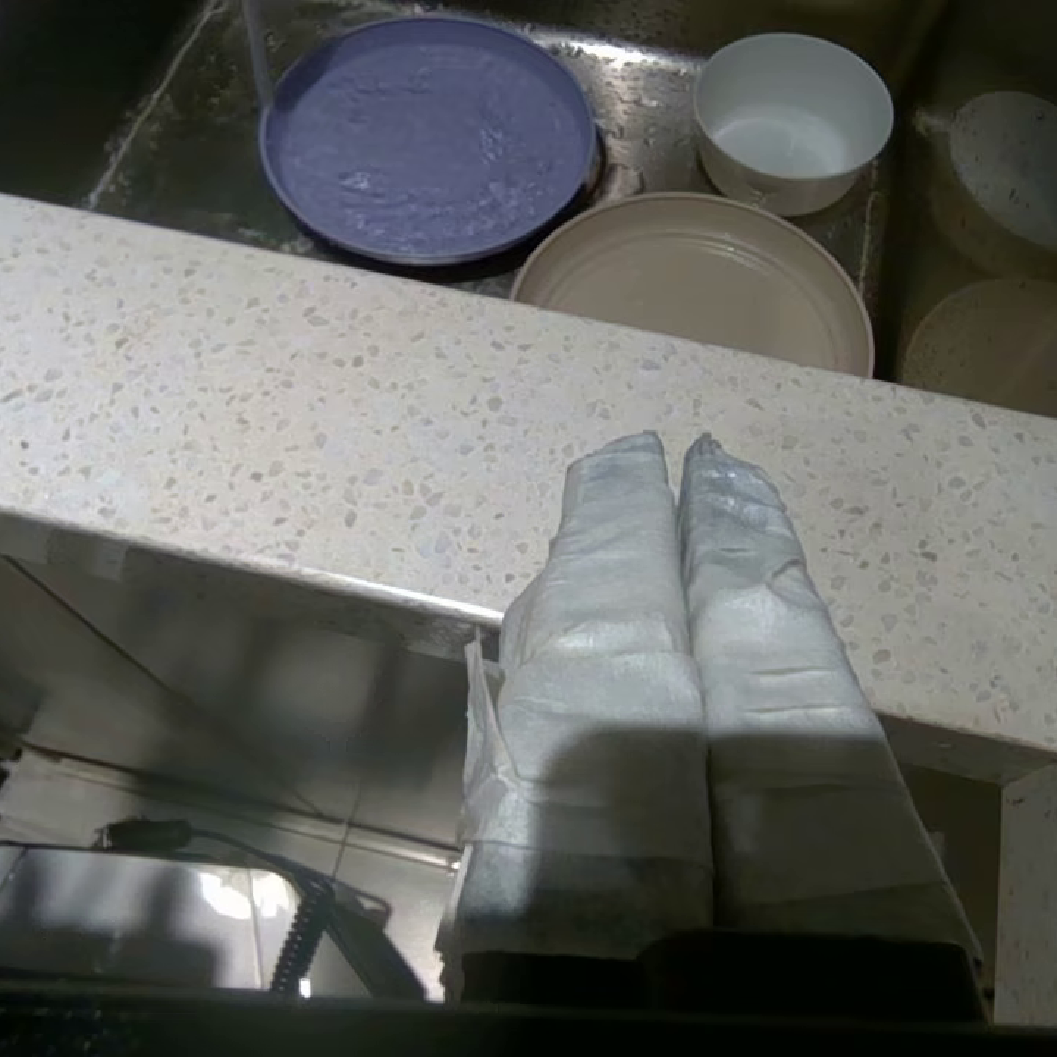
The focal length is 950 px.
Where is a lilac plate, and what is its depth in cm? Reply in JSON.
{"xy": [426, 137], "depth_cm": 57.2}
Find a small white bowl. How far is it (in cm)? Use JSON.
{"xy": [792, 119], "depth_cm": 60.0}
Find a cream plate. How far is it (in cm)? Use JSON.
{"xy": [692, 278], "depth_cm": 54.5}
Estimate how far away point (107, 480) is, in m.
0.243
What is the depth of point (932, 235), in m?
0.506
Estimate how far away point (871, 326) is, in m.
0.518
